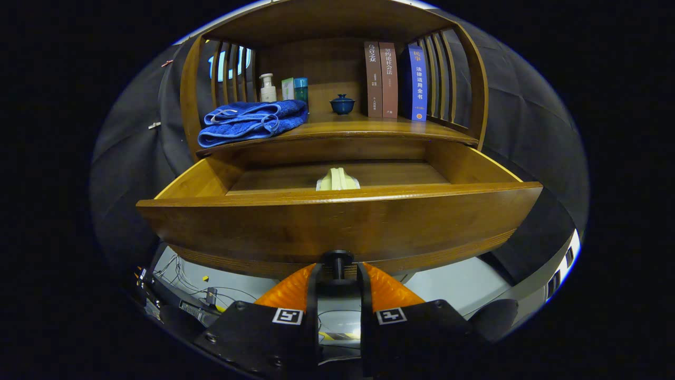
Check whether the distance from the camera to pixel (x=229, y=127) is below 45 cm. Reply YES or NO.
Answer: YES.
Tell which is farther away: the drawer at pixel (x=337, y=221) or pixel (x=256, y=117).
Answer: Pixel (x=256, y=117), I'd say.
How far off is pixel (x=273, y=130) from the drawer at pixel (x=337, y=221)?
Answer: About 18.8 cm.
How far is pixel (x=273, y=130) from me, looking through this camera?
Answer: It's about 21.5 cm away.
